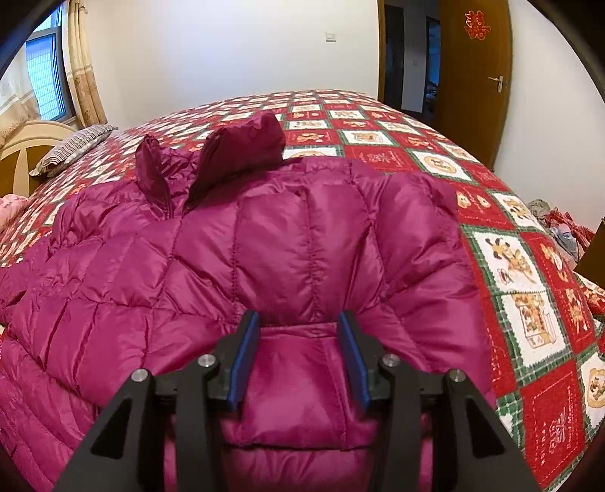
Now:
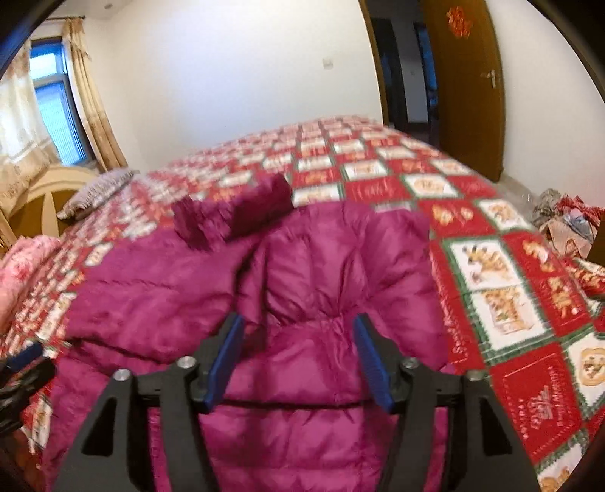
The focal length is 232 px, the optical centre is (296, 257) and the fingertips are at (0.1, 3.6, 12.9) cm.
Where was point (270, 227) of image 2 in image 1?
[252, 178]
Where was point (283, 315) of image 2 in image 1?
[263, 311]
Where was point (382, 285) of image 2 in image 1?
[406, 282]
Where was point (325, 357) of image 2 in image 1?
[327, 380]
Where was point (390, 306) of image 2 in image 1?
[417, 311]
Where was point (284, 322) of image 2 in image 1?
[262, 320]
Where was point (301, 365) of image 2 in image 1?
[293, 391]
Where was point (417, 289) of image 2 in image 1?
[458, 287]
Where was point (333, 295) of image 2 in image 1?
[337, 290]
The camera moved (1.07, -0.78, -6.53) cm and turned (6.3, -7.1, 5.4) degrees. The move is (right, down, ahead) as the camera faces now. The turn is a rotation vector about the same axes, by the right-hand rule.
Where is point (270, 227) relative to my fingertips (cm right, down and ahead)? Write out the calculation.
Match in image 1: (252, 178)
Lens distortion: too large to triangulate
Depth by eye ≈ 25.4 cm
Right of the camera = (x − centre x) × depth / focal length = (270 − 296) × 25.4 / 232 = -2.8 cm
Down from the camera = (y − centre y) × depth / focal length = (227 − 257) × 25.4 / 232 = -3.3 cm
From the fingertips = (right, down, depth) − fingertips = (-2.8, -3.3, 25.4) − (0.1, 3.6, 12.9) = (-2.9, -6.9, 12.5) cm
Would the fingertips close on that exact spot? no
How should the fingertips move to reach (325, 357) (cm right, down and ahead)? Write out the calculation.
Match in image 1: (327, 380)
Lens distortion: large, but it has little effect on this depth
Corrected for the turn = (327, 380) rotated by (-6.3, 7.1, -5.4) degrees = (374, 414)
Parallax in y = 414 − 357 = 57 px
Pixels from centre = 414 − 257 = 157 px
Depth = (focal length × move down − pixels from centre × move ahead) / parallax = (232 × (-0.78) − 157 × (-6.53)) / 57 = (-180.96 − (-1025.21)) / 57 = 844.25 / 57 = 14.8 cm
Right of the camera ≈ 2.0 cm
Down from the camera ≈ 6.9 cm
From the fingertips = (right, down, depth) − fingertips = (2.0, 6.9, 14.8) − (0.1, 3.6, 12.9) = (1.9, 3.3, 1.9) cm
Would the fingertips close on that exact spot? no
